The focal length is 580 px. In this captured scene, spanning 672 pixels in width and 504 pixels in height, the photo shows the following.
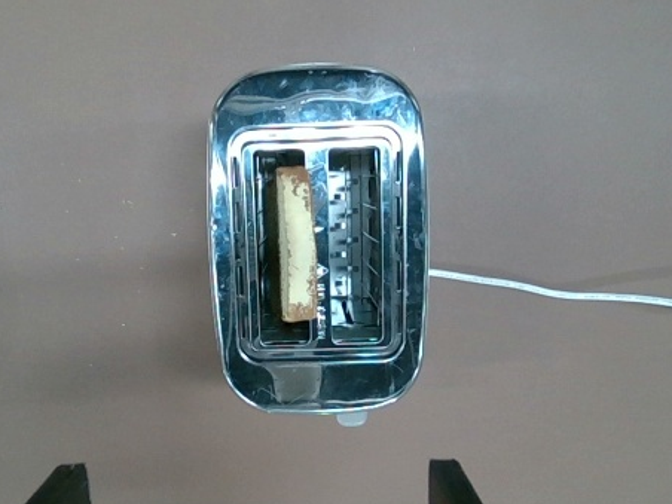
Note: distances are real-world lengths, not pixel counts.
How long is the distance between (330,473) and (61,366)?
31.0cm

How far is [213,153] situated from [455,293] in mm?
314

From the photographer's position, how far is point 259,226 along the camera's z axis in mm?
410

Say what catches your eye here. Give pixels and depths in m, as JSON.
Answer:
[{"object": "toaster", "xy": [353, 378], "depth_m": 0.417}]

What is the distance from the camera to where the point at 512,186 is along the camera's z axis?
1.944 feet

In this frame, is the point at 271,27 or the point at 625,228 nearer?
the point at 271,27

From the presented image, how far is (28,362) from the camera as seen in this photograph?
1.916ft

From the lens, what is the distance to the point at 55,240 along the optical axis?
0.57m

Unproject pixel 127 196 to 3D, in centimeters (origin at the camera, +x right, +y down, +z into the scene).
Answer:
(-21.1, -5.6, 57.0)

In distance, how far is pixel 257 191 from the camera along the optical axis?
40.8cm

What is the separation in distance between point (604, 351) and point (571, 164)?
0.655ft

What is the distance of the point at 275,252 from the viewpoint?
41.8 centimetres

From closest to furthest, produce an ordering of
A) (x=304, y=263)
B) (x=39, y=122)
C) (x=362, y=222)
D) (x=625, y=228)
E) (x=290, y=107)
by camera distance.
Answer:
(x=304, y=263) < (x=290, y=107) < (x=362, y=222) < (x=39, y=122) < (x=625, y=228)

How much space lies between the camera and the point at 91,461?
60.0cm

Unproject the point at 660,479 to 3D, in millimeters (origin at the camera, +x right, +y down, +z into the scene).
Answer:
(353, 248, 640)

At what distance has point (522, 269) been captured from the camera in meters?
0.60

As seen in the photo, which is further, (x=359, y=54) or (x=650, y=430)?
(x=650, y=430)

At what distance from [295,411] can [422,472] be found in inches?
10.59
